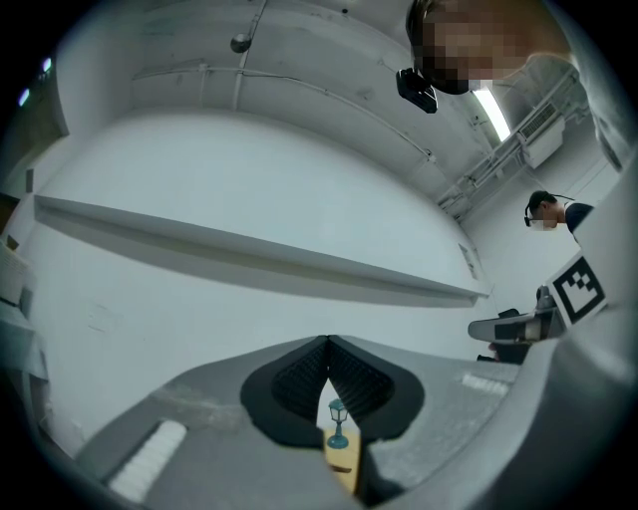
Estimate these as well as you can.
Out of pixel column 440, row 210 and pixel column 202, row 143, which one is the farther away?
pixel column 440, row 210
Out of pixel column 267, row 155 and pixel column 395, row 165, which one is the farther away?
pixel column 395, row 165
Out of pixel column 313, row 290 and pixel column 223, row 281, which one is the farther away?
pixel column 313, row 290
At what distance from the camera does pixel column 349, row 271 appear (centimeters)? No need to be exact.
about 80 cm
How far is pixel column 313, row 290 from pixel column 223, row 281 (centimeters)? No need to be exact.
about 41 cm
